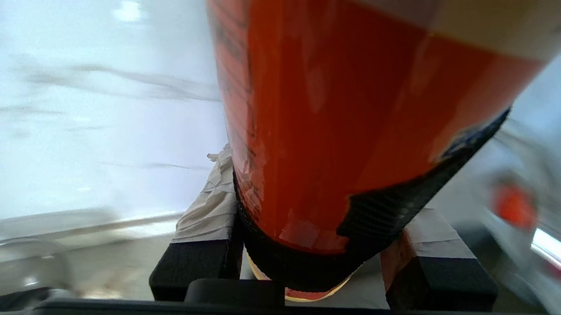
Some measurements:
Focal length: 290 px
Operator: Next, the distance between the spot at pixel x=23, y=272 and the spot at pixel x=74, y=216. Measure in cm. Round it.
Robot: 10
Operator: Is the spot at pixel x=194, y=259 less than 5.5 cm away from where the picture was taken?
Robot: Nope
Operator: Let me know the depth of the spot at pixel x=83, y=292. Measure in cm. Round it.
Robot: 43
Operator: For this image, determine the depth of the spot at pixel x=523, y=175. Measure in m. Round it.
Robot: 0.64
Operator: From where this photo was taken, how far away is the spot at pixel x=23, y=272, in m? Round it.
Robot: 0.42
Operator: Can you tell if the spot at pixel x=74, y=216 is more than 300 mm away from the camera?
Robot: Yep
